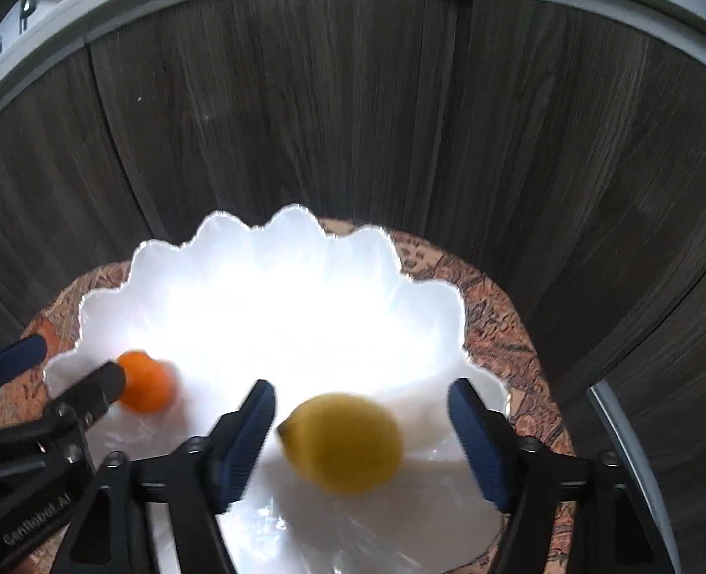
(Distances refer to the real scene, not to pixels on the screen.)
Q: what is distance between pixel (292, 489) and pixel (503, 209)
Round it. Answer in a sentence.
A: Measured point to point, pixel (292, 489) and pixel (503, 209) are 36 centimetres apart.
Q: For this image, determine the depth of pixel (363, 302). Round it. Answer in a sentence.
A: Along the camera's viewing axis, pixel (363, 302) is 20 centimetres out.
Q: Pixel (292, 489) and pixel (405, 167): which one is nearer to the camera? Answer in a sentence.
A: Looking at pixel (292, 489) and pixel (405, 167), the camera sits closer to pixel (292, 489).
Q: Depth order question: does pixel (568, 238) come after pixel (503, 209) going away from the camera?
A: nope
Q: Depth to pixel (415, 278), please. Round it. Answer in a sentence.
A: In camera coordinates, pixel (415, 278) has a depth of 26 centimetres.
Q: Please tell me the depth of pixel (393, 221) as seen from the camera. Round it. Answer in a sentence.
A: The camera is separated from pixel (393, 221) by 52 centimetres.
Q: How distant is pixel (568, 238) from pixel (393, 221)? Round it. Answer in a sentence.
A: The distance from pixel (393, 221) to pixel (568, 238) is 31 centimetres.
